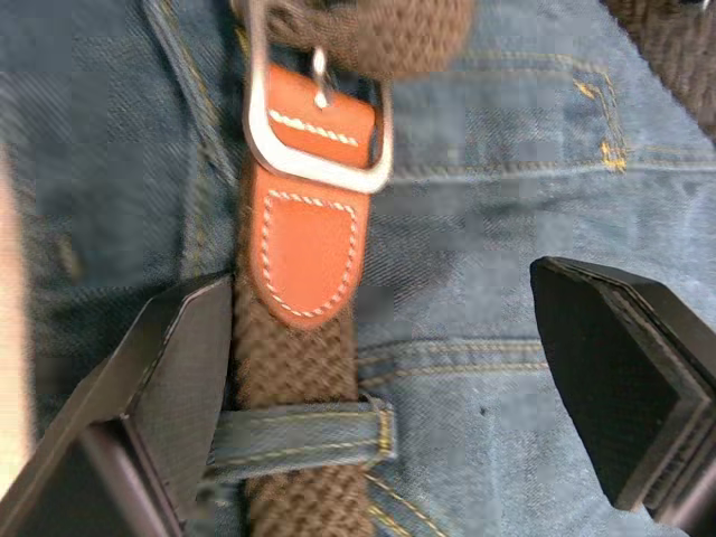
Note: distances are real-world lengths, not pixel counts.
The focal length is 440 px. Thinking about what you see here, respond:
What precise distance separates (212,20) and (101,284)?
0.06 meters

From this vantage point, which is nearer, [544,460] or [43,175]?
[43,175]

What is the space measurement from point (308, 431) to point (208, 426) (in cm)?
2.6

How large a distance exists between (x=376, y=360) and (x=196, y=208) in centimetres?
6.1

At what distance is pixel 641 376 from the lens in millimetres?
64

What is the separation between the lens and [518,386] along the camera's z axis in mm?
149

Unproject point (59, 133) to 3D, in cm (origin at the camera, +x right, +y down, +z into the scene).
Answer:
(-6.2, -2.8, 9.2)

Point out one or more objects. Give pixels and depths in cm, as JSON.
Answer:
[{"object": "buckle", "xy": [317, 168], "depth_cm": 10.1}]

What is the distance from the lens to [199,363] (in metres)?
0.08

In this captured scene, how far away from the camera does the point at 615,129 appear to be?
19.0 cm

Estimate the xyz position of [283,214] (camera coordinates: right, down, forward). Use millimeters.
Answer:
(-16, -12, 101)

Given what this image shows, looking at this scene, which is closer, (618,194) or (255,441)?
(255,441)

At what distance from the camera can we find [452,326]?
137 mm

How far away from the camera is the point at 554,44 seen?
176 millimetres

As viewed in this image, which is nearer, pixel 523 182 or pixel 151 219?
pixel 151 219

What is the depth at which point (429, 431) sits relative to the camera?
127mm

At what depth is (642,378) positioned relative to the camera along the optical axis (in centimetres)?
6.4

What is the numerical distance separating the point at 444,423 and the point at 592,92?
151 millimetres
